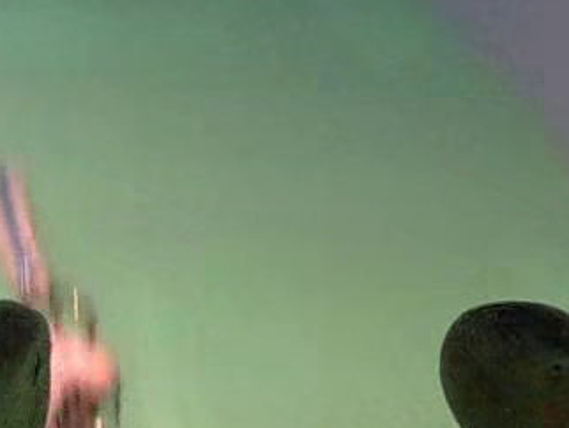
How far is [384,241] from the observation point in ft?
1.106

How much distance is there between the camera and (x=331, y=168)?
1.208 feet

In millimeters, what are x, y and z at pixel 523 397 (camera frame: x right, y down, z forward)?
(28, 22, 86)

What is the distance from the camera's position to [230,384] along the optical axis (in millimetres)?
253

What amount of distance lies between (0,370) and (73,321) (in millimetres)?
185

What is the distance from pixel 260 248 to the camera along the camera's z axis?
1.017 ft

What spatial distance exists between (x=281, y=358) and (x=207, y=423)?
0.140 feet

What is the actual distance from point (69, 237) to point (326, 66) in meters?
0.219

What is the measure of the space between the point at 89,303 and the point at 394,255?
0.143 metres

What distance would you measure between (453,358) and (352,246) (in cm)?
22.4

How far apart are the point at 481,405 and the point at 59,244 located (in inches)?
8.51

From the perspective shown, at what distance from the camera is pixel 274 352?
0.884ft

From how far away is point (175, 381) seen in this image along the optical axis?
24.7cm

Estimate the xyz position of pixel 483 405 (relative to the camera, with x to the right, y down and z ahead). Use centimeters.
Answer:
(2.6, 2.6, 9.6)

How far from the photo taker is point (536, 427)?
3.28 inches

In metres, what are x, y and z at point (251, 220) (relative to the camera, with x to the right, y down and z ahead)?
(-0.015, 0.003, 0.322)

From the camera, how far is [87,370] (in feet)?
0.779

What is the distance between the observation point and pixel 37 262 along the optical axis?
0.268m
